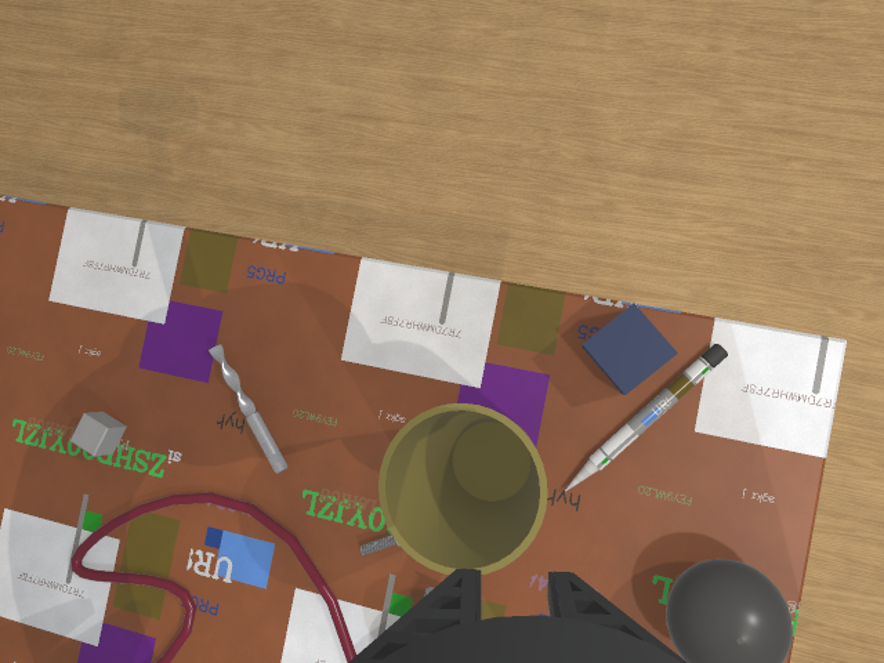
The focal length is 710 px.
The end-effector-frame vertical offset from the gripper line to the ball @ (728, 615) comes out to 4 inches down.
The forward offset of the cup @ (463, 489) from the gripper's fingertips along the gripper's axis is 8 inches.
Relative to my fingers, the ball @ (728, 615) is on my right.
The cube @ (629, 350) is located 8 inches from the end effector's fingertips.
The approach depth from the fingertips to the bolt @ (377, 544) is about 8 inches.
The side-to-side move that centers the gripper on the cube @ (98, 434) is 9 inches left.
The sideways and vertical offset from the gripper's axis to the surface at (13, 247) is 12 inches left and 1 inch up.
